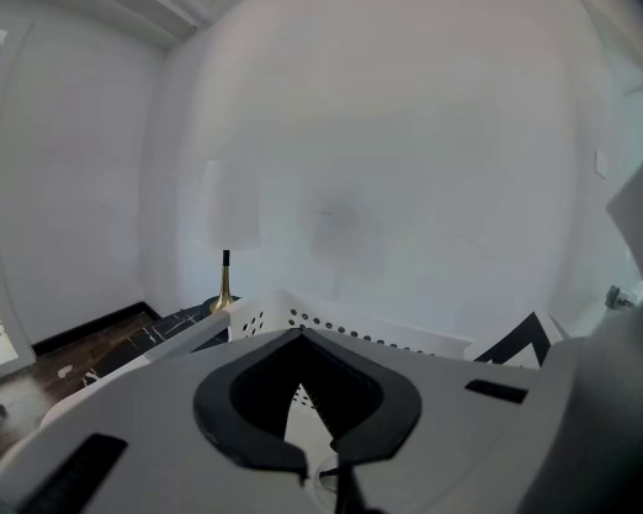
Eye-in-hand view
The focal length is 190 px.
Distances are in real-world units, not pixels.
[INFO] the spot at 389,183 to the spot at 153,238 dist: 1.282 m
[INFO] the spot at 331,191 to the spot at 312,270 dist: 0.266 m
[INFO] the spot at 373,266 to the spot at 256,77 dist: 0.818 m
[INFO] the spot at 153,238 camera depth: 0.869 m
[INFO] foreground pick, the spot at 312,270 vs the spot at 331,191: the spot at 331,191
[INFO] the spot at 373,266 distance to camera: 0.571 m
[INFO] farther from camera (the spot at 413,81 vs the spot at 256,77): the spot at 256,77
